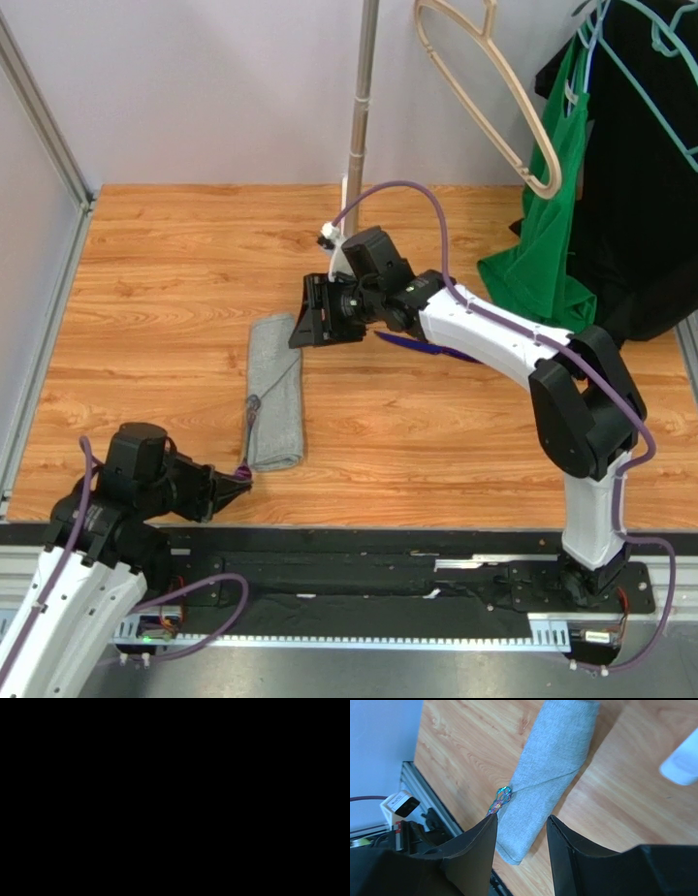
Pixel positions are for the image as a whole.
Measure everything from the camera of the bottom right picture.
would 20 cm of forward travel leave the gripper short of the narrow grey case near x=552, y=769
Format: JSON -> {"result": false}
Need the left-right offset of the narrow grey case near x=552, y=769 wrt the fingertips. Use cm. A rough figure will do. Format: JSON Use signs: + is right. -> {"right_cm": 4}
